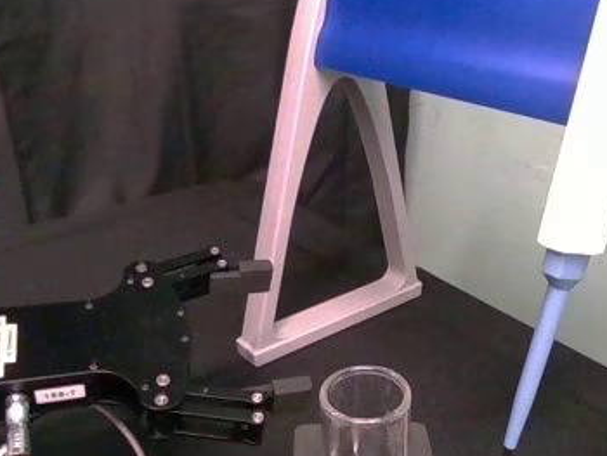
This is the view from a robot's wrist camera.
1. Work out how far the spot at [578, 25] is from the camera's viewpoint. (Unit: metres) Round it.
0.30
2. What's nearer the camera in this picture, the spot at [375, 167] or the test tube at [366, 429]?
test tube at [366, 429]
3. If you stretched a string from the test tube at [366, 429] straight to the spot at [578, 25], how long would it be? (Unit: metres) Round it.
0.24
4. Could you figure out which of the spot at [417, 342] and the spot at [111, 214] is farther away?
spot at [111, 214]
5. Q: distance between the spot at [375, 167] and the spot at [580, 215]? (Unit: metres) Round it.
0.27
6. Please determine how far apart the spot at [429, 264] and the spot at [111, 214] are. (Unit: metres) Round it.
0.53
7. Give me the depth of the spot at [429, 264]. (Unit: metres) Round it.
1.08
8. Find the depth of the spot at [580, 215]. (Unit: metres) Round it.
0.27
